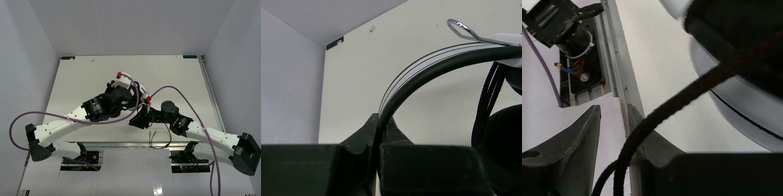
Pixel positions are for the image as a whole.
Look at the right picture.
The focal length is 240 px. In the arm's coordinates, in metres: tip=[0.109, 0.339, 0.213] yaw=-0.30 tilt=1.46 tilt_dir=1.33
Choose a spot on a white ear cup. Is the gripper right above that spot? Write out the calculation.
White ear cup: at (757, 109)
Spot straight below the gripper: (686, 173)
Offset right in the picture ≈ 0.074 m
Offset up in the picture ≈ -0.028 m, after correcting for the viewing angle (in raw pixels, the point is above the landing spot)
Picture right, in the arm's axes = (cos(yaw), sin(yaw)) = (cos(-0.30), sin(-0.30)) = (0.955, -0.296)
Picture up, in the arm's axes = (-sin(yaw), cos(yaw)) = (0.296, 0.955)
Move = offset right * picture right + offset up * picture up = 0.074 * (0.955, -0.296) + (-0.028) * (0.296, 0.955) = (0.062, -0.049) m
Target = tip + move = (0.109, 0.339) + (0.062, -0.049) = (0.171, 0.290) m
Distance to move = sqrt(0.062^2 + (-0.049)^2) = 0.079 m
Lined up (within 0.02 m)? 0.079 >= 0.02, so no
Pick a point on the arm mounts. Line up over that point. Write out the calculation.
Arm mounts: at (564, 26)
Spot straight below the gripper: (686, 173)
Offset right in the picture ≈ -0.144 m
Offset up in the picture ≈ 0.218 m
Picture right, in the arm's axes = (cos(yaw), sin(yaw)) = (cos(-0.30), sin(-0.30)) = (0.955, -0.296)
Picture up, in the arm's axes = (-sin(yaw), cos(yaw)) = (0.296, 0.955)
Move = offset right * picture right + offset up * picture up = -0.144 * (0.955, -0.296) + 0.218 * (0.296, 0.955) = (-0.073, 0.251) m
Target = tip + move = (0.109, 0.339) + (-0.073, 0.251) = (0.036, 0.590) m
Distance to move = sqrt((-0.073)^2 + 0.251^2) = 0.261 m
Lined up already (within 0.02 m)? 0.261 >= 0.02, so no
